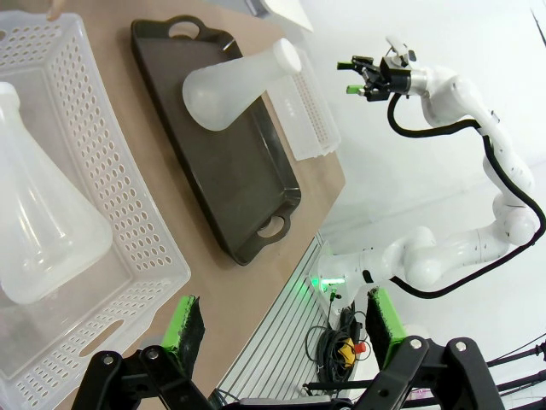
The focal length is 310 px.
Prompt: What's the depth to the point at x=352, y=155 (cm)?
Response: 174 cm

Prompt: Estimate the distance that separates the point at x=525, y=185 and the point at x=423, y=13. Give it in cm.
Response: 113 cm

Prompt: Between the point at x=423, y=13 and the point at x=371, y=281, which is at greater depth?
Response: the point at x=423, y=13

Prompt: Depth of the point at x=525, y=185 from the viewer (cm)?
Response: 62 cm

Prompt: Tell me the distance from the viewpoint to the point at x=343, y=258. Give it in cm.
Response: 102 cm

